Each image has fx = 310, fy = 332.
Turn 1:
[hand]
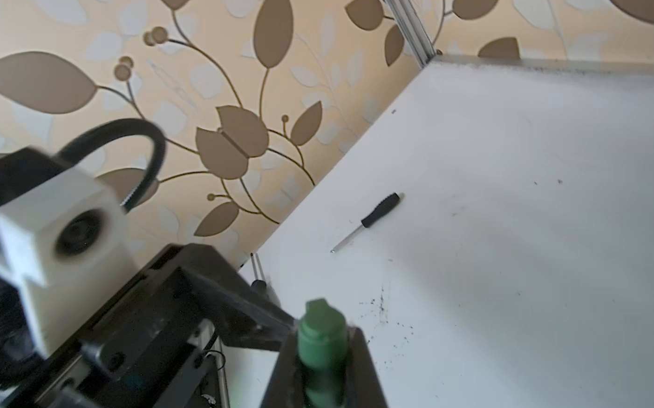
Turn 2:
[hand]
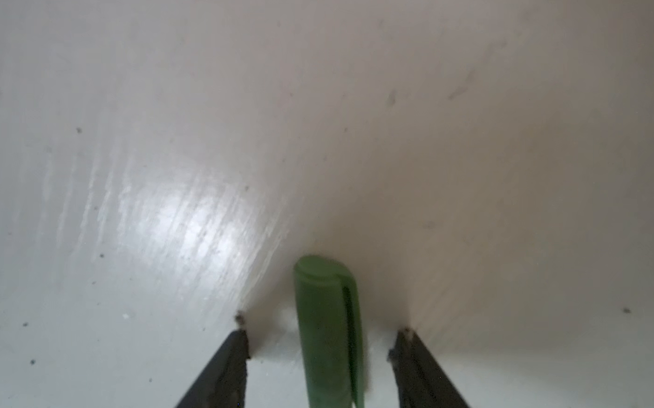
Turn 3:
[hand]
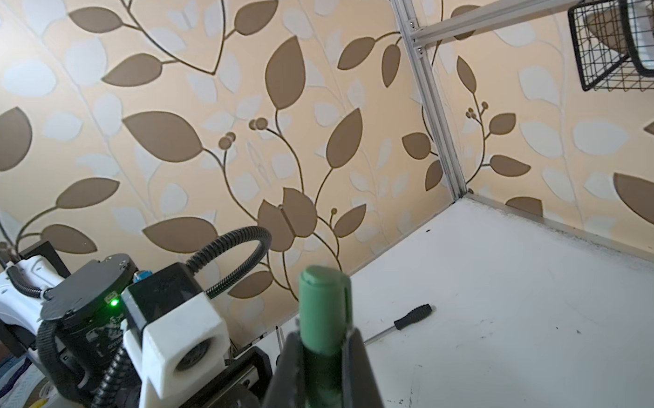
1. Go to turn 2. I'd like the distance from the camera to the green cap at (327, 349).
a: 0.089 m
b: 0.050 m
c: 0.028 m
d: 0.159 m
a
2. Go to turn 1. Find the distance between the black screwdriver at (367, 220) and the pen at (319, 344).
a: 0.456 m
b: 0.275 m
a
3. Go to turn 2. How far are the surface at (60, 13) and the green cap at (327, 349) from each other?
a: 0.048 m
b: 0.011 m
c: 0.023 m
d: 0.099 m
d
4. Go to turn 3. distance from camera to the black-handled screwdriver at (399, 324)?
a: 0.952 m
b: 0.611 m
b
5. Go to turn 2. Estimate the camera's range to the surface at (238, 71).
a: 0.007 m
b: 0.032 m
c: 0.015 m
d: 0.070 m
d
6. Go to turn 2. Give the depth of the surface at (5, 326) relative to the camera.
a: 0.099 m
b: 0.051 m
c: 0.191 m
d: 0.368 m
a
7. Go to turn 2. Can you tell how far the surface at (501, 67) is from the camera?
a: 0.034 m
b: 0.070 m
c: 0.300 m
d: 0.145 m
b
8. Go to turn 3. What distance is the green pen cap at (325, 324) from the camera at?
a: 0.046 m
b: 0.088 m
b
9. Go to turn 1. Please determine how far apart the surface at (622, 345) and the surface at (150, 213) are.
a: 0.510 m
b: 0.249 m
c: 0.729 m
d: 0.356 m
c
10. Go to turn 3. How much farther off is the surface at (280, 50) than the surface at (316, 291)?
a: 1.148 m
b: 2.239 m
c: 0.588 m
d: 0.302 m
c
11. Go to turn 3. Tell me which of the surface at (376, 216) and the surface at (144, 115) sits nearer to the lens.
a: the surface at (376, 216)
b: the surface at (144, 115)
b
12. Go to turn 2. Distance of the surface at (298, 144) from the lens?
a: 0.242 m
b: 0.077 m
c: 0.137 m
b
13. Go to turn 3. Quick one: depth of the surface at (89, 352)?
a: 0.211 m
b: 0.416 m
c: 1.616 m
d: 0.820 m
a
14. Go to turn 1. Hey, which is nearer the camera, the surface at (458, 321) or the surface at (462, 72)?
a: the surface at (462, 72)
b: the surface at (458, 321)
b
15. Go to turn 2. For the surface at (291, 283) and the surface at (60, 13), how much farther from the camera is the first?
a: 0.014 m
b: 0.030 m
b
